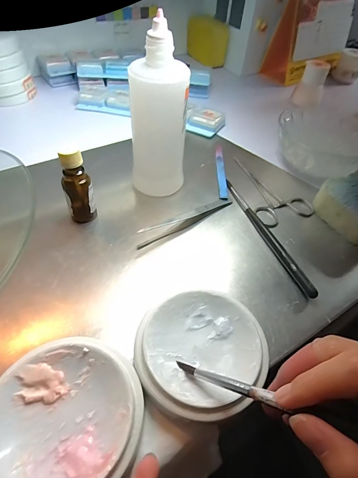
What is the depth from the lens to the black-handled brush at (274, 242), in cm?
30.0
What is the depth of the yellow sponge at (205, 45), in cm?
59.9
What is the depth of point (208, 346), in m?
0.20
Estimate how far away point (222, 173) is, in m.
0.36
